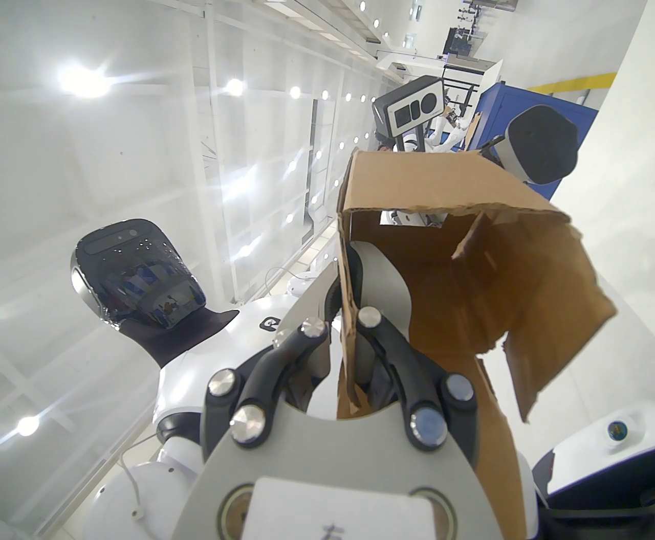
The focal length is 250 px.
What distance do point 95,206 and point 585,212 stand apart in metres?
4.211

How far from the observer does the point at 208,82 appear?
3510mm

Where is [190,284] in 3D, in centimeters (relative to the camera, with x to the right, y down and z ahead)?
(-28.3, 4.6, 46.3)

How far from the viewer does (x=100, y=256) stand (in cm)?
37.2

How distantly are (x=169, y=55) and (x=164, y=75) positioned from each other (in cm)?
27.9

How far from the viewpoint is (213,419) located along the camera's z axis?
0.206ft

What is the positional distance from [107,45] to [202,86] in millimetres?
1231

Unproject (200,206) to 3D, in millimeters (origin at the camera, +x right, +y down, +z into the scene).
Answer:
(-2209, -889, 3888)

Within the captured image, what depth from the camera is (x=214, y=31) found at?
11.018ft

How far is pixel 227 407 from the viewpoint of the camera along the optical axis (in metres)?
0.065

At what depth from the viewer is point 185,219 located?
3738 millimetres

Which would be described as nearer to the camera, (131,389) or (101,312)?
(101,312)

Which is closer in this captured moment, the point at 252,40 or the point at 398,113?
the point at 398,113

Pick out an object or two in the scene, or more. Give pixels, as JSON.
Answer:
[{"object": "carton", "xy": [461, 267]}]

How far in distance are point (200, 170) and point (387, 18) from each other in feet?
20.028

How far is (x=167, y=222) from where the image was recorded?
3516 mm

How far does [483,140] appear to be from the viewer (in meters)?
1.135
